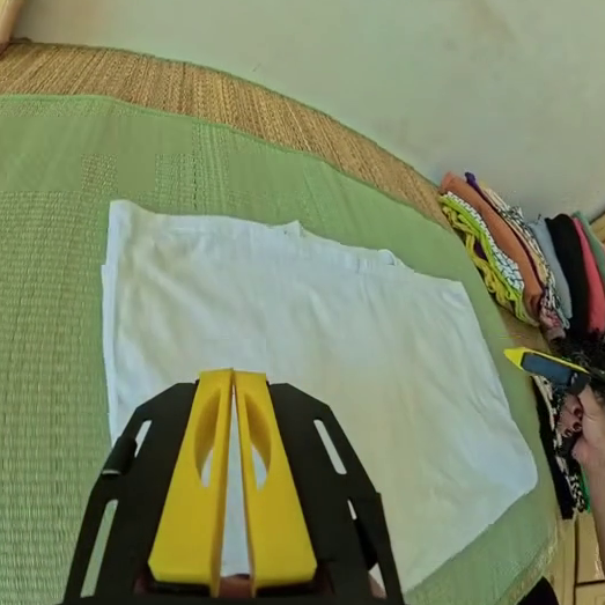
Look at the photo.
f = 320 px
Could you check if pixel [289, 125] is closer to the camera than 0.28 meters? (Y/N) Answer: N
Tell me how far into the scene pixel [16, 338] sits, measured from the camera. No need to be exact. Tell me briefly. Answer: 0.17 meters or so.
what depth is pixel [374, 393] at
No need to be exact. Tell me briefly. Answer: Approximately 0.33 meters.
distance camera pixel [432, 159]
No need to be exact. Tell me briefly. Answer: The depth is 0.95 meters.
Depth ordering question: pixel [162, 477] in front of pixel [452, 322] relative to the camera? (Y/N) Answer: Y
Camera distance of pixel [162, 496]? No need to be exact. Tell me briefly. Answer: Pixel [162, 496] sits about 0.06 meters away.
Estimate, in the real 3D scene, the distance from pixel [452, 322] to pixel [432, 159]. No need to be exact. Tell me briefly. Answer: About 0.64 meters, straight-line.
